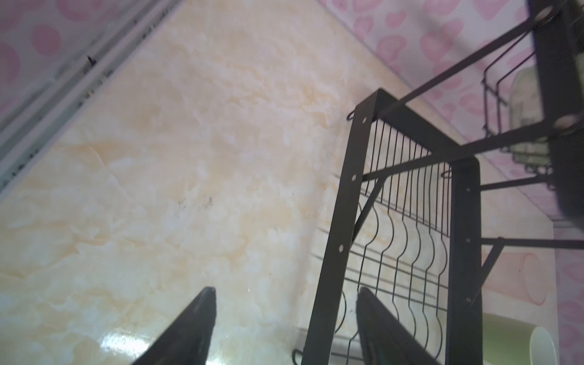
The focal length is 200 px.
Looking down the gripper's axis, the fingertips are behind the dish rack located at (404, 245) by 22.8 cm.
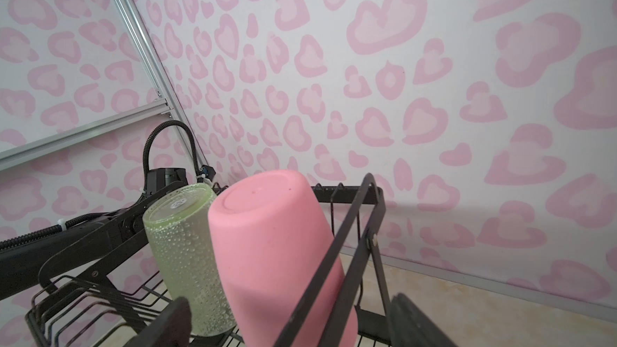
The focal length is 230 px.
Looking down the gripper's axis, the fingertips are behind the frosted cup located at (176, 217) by 7.7 cm.
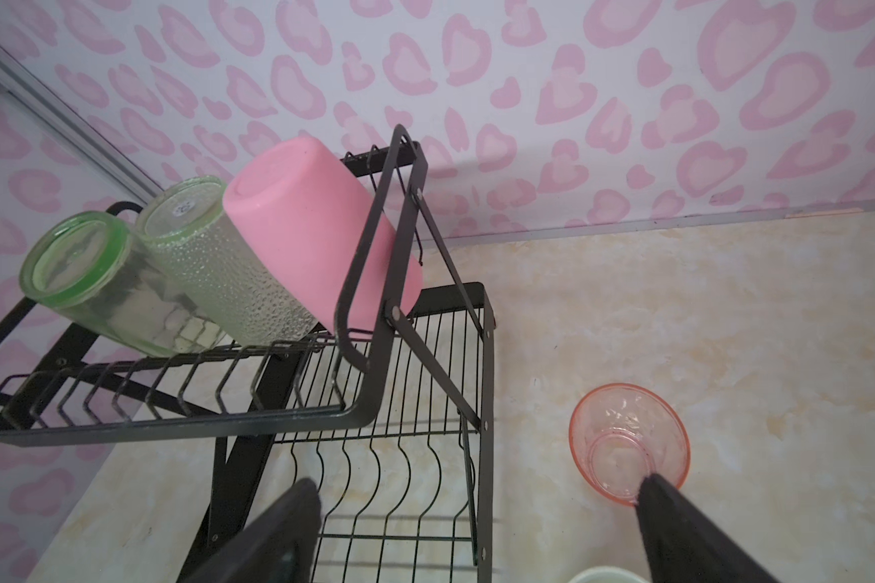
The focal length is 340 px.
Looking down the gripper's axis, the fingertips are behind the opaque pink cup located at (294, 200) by 10.4 cm.
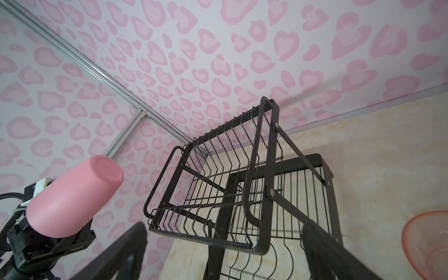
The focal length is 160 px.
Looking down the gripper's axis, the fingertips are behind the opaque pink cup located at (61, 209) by 9.5 cm.
